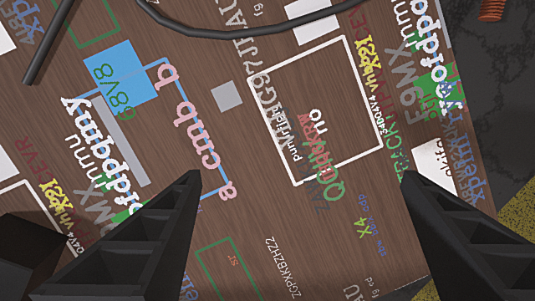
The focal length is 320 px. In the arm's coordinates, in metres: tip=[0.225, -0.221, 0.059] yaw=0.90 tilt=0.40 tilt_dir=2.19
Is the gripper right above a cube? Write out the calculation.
Cube: at (26, 256)
Going straight down, the gripper lands at: (265, 123)
Offset right in the picture ≈ -0.182 m
Offset up in the picture ≈ -0.091 m
Picture right, in the arm's axes = (cos(yaw), sin(yaw)) = (cos(0.90), sin(0.90)) = (0.622, 0.783)
Picture up, in the arm's axes = (-sin(yaw), cos(yaw)) = (-0.783, 0.622)
Move = offset right × picture right + offset up × picture up = -0.182 × (0.622, 0.783) + (-0.091) × (-0.783, 0.622) = (-0.042, -0.199) m
Goal = tip + move = (0.225, -0.221) + (-0.042, -0.199) = (0.183, -0.420) m
Length of the move = √((-0.042)² + (-0.199)²) = 0.203 m
Lined up (within 0.02 m)? 0.203 ≥ 0.02, so no
